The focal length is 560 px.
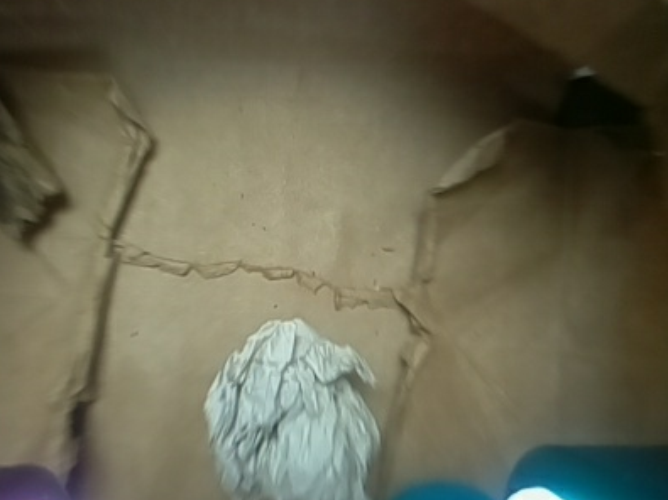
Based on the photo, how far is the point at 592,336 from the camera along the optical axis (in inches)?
7.45

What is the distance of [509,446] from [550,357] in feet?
0.108

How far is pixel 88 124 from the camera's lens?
182 millimetres

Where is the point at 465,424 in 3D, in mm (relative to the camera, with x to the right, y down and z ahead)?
(44, 58, 185)

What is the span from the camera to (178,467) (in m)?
0.170

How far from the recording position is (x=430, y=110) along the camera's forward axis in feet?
0.650

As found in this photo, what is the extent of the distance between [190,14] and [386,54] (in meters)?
0.066

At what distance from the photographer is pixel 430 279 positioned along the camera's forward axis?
0.614 feet

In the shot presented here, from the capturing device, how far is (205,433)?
17.4cm

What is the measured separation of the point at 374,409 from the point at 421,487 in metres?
0.030

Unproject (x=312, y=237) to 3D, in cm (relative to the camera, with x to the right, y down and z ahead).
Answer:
(-0.7, -0.4, 18.9)

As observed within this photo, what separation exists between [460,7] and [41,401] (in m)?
0.176

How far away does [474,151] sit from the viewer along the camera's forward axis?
0.175 meters

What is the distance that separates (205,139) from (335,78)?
4.9cm

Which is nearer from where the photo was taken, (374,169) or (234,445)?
(234,445)

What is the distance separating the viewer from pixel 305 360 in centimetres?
15.1

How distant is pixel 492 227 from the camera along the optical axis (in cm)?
19.2

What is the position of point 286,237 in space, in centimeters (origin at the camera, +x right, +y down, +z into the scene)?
(-1.6, -0.4, 18.8)

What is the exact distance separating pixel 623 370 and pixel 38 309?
191 millimetres

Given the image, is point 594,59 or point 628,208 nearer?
point 594,59

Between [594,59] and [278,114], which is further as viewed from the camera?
[278,114]
